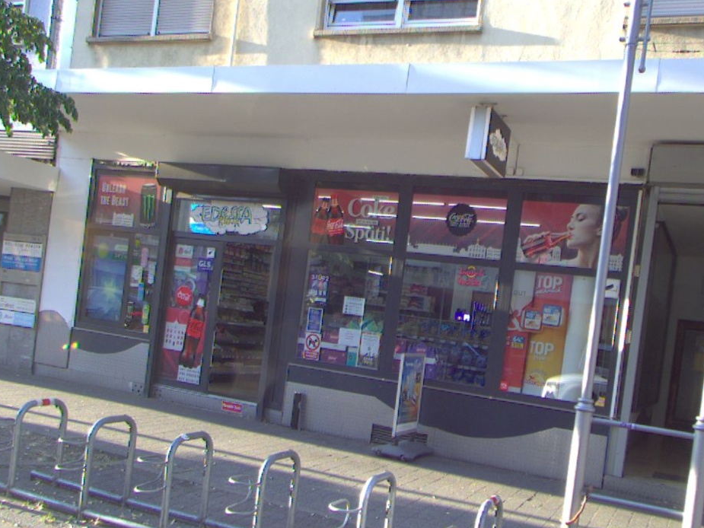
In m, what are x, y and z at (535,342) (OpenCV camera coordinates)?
(2.13, 0.88, 8.56)

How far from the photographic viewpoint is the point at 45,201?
12.0 meters

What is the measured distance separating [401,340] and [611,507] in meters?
3.19

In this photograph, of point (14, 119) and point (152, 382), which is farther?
point (152, 382)

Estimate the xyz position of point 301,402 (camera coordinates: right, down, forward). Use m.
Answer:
(-0.64, 1.72, 9.60)

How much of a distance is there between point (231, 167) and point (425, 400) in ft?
12.9

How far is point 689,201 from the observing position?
790cm

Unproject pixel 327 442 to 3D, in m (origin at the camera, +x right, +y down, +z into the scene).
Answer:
(-0.30, 2.09, 9.03)

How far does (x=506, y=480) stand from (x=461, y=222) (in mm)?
2957

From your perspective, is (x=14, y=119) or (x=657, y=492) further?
(x=657, y=492)

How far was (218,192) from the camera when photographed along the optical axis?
10.5 meters

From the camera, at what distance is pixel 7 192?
13014 millimetres

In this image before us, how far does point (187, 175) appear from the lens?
10.5m

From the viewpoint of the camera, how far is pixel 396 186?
9467 mm

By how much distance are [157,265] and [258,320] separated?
322cm

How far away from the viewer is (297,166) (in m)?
10.2

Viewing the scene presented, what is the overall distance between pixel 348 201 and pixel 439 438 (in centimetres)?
311

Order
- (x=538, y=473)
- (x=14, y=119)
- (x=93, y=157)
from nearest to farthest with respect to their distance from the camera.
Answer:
(x=14, y=119) < (x=538, y=473) < (x=93, y=157)

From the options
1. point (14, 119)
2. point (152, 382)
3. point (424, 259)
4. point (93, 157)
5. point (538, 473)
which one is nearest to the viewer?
point (14, 119)

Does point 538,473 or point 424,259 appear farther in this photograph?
point 424,259

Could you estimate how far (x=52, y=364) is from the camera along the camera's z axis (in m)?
11.6

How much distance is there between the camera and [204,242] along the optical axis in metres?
10.7

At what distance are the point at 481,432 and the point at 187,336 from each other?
4.43 meters
